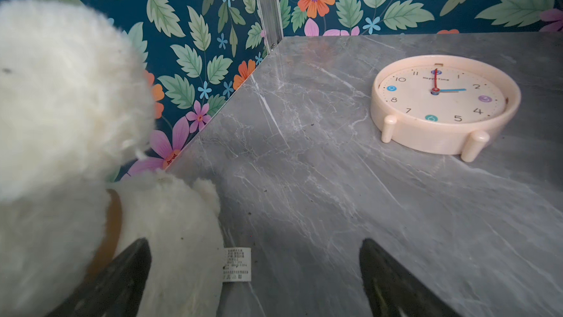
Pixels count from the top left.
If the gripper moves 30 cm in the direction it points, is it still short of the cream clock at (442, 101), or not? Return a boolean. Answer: false
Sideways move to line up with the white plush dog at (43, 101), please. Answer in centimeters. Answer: 5.6 cm left.
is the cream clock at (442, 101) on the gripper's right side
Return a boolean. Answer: true
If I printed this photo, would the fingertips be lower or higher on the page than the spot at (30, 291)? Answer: Higher.
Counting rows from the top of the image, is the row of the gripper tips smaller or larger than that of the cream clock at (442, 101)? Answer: Larger.
